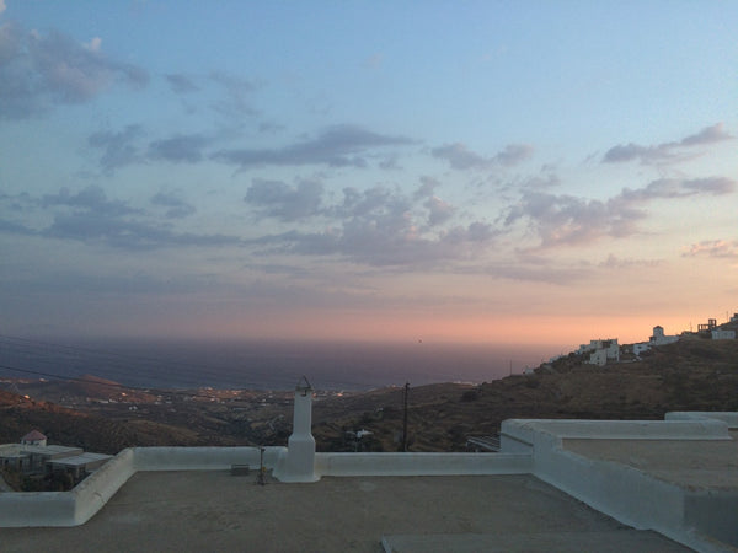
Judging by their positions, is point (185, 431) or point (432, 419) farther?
point (185, 431)

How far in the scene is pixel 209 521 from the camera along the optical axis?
5477 mm

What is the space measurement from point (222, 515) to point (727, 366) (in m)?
37.4

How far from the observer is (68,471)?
747 inches

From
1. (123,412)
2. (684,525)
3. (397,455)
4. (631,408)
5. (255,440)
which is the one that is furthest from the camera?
(123,412)

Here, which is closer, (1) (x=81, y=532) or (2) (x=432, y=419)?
(1) (x=81, y=532)

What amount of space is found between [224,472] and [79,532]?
2.44 metres

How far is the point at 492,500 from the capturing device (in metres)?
6.49

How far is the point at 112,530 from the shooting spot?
521 centimetres

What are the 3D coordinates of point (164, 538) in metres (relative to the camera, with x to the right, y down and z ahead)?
(-1.89, 2.43, 5.01)

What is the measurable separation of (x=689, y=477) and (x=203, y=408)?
60907 mm

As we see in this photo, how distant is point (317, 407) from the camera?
58.8m

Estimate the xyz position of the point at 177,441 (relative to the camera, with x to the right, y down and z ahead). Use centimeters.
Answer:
(-1082, 936, 3061)

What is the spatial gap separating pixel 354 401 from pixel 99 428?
106 ft

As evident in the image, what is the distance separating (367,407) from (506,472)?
44.7 meters

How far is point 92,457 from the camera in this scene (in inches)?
798

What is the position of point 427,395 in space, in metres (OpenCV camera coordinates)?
(5.33, 10.83, 49.38)

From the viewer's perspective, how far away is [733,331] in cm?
4422

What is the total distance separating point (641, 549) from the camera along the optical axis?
4.41 meters

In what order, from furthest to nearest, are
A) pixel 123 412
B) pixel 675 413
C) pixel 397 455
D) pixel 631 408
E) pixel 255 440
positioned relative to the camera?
1. pixel 123 412
2. pixel 255 440
3. pixel 631 408
4. pixel 675 413
5. pixel 397 455

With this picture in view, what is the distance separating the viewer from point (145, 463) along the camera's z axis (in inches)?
297

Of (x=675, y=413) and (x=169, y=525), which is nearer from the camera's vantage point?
(x=169, y=525)

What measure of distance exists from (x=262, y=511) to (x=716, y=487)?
14.5 ft
